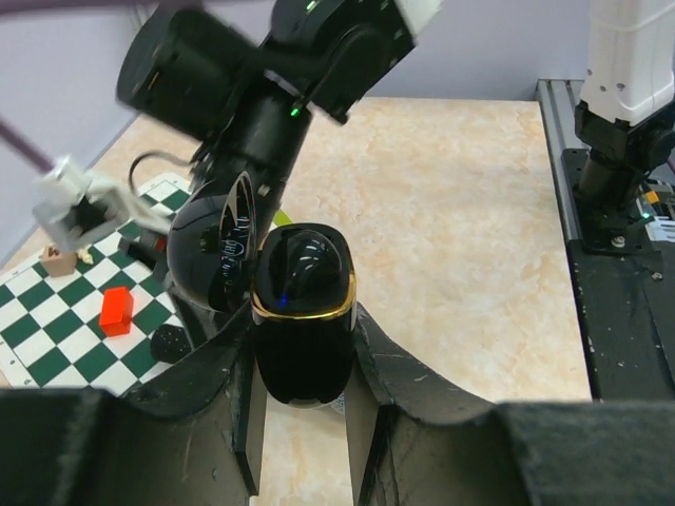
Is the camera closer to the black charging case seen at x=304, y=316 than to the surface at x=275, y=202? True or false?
true

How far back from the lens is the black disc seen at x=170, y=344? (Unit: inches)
Estimated at 17.5 in.

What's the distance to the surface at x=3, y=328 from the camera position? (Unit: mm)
I'd say 506 mm.

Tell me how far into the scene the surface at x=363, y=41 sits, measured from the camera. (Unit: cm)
25.7 cm or so.

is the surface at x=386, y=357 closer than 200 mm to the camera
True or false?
true

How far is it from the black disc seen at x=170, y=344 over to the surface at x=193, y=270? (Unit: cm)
About 39.1 cm.

